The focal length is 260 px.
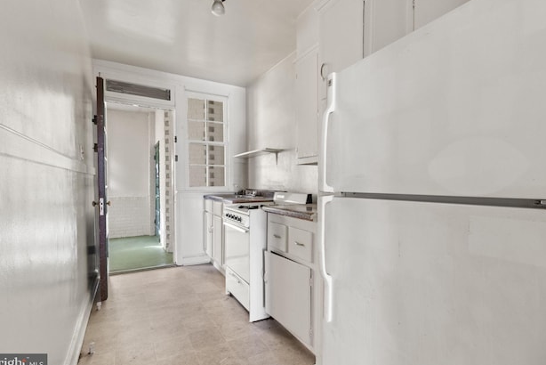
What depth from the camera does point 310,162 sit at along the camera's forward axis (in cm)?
206

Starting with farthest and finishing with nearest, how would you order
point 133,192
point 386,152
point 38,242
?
point 133,192 > point 38,242 > point 386,152

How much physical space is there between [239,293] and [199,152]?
7.29 ft

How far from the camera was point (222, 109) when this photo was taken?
401cm

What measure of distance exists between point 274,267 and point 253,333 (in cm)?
53

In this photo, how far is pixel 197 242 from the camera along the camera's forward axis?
12.2 feet

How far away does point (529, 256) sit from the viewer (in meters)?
0.57

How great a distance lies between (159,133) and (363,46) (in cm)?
460

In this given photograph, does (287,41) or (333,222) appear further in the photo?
(287,41)

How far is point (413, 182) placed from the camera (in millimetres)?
797

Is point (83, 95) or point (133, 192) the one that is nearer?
point (83, 95)

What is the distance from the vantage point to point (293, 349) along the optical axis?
183cm

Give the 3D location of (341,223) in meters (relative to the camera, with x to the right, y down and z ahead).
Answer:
(0.28, 0.17, 1.06)

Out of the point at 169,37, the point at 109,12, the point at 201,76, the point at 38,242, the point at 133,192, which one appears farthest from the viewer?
the point at 133,192

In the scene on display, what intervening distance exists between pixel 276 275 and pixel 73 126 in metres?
1.85

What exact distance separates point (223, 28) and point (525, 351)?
113 inches

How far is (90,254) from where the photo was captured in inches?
99.7

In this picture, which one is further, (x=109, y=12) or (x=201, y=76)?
(x=201, y=76)

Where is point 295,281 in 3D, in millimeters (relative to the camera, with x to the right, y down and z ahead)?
(156, 684, 1784)

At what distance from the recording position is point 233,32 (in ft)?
8.46

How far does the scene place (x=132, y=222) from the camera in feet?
17.7

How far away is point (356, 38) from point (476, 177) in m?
1.04

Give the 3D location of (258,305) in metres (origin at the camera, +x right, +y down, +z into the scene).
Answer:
(-0.12, 1.03, 2.15)
